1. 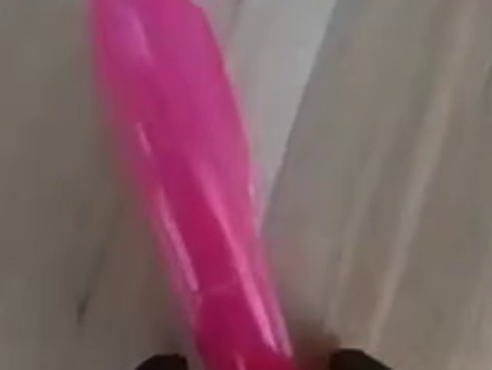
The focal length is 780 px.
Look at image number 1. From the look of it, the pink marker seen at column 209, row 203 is 8.2 cm from the camera.
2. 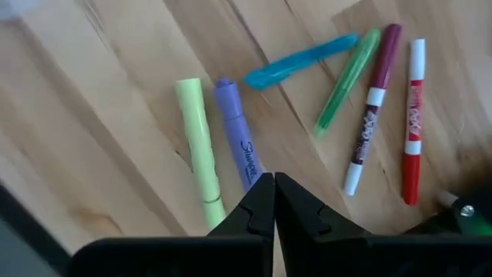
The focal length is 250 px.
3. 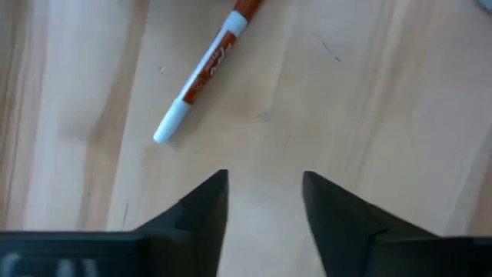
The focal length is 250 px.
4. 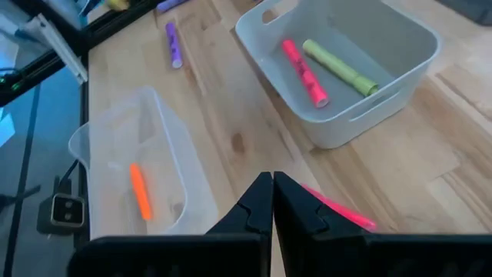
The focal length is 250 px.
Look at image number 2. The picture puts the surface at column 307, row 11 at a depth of 18.4 cm.
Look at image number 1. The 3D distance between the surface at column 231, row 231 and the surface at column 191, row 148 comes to 1.0 cm.
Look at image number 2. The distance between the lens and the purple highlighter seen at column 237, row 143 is 18.9 cm.
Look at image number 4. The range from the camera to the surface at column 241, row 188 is 30.6 cm.
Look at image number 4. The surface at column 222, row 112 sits 37.0 cm from the camera.
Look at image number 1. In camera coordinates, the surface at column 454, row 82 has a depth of 9.3 cm.
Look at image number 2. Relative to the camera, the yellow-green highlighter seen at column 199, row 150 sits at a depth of 19.3 cm.
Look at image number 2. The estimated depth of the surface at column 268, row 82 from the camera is 18.8 cm.
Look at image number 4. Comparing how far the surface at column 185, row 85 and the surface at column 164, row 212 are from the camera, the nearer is the surface at column 164, row 212.
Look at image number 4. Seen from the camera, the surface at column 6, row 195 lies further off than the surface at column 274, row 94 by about 154.3 cm.
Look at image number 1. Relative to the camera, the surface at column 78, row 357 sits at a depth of 8.8 cm.
